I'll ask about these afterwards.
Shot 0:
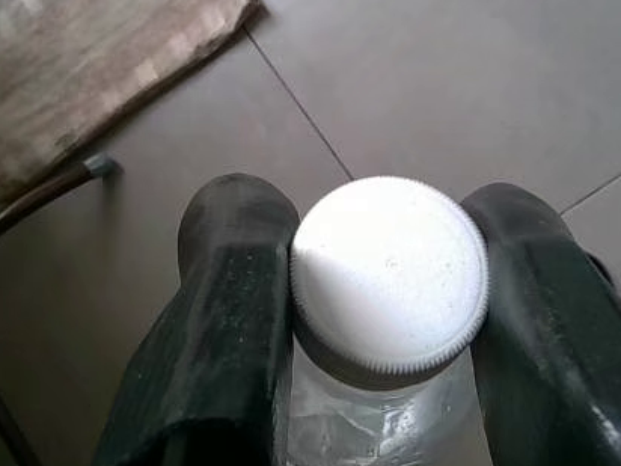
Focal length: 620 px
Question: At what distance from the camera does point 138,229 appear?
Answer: 751 mm

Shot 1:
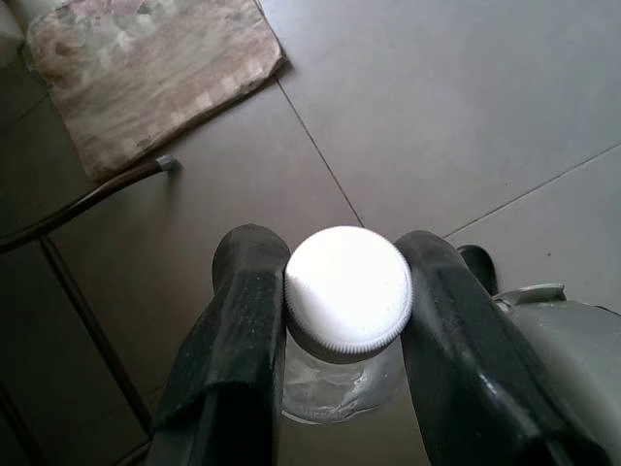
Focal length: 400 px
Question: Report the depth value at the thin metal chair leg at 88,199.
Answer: 623 mm

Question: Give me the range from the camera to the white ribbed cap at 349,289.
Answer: 79 mm

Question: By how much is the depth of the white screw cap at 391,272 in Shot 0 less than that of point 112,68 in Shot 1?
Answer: 600 mm

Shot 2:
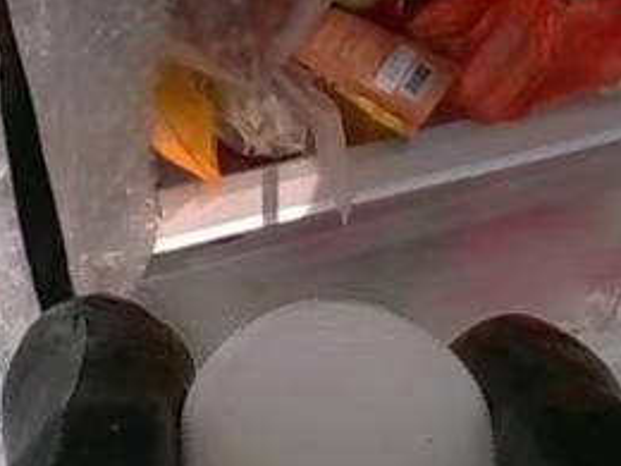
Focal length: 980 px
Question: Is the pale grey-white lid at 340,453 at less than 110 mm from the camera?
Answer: Yes

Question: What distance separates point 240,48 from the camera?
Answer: 460 mm

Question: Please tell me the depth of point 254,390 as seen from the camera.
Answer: 84 mm

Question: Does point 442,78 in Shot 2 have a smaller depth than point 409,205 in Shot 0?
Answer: No

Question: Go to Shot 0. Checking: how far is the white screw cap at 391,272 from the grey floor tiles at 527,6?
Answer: 606 mm

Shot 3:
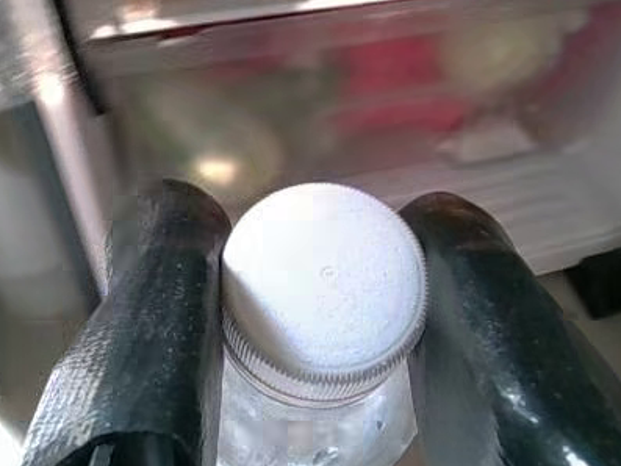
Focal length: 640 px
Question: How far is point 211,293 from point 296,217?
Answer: 17 mm

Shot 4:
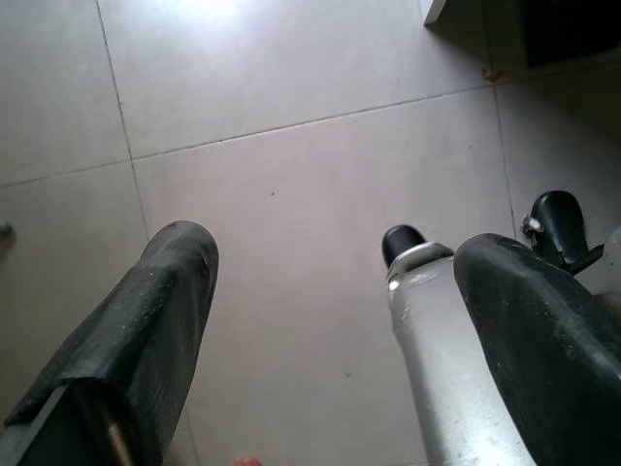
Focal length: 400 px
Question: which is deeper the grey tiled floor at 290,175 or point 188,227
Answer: The grey tiled floor at 290,175

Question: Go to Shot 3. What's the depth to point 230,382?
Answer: 92 mm

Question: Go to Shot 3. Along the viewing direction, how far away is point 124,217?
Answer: 89 mm

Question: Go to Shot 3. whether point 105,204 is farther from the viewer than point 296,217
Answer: Yes

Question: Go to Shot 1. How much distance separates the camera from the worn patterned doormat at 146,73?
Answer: 670 mm

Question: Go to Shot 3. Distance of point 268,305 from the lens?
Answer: 80 mm

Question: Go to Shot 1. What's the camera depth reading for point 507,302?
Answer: 360 mm

